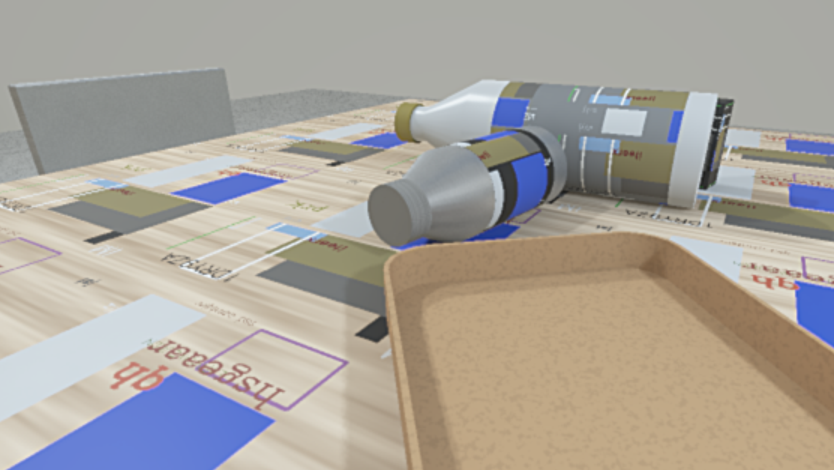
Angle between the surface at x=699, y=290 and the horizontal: 90°
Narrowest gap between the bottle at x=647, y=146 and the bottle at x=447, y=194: 0.005 meters
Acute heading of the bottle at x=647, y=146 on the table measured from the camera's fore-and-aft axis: 58°
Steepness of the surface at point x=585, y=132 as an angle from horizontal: 71°
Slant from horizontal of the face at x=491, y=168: 51°
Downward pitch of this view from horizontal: 22°
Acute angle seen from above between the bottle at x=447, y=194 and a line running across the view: 46°
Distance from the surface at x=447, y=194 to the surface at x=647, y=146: 0.133 meters
